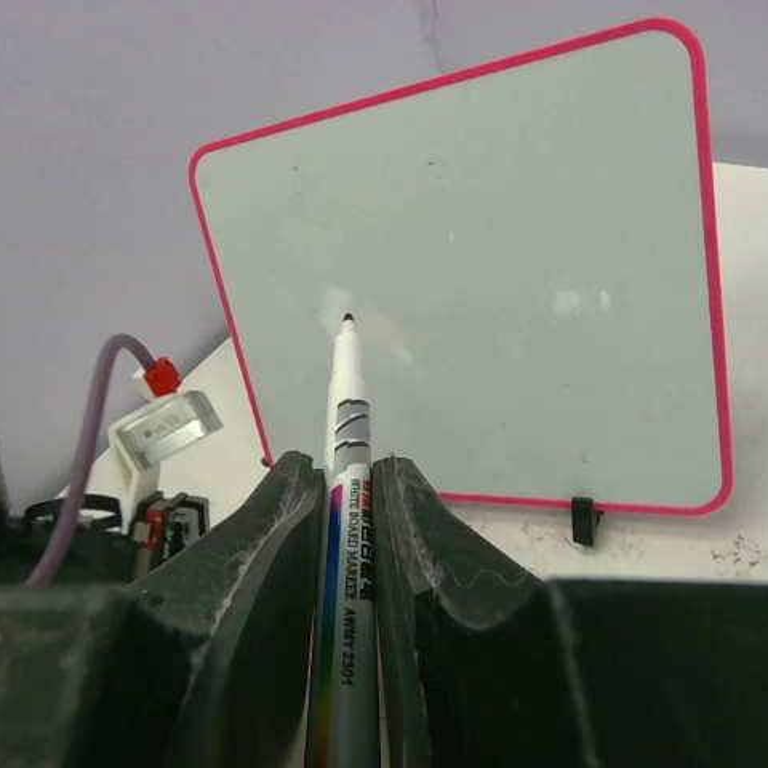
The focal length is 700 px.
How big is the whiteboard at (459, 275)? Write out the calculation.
Real span ~ 27.6 cm
Opposite edges: (442, 76), (479, 500)
Span in the image = sqrt((479 - 442)**2 + (500 - 76)**2) = 426 px
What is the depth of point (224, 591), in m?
0.075
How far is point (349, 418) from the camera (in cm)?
15.2
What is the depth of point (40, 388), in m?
0.727
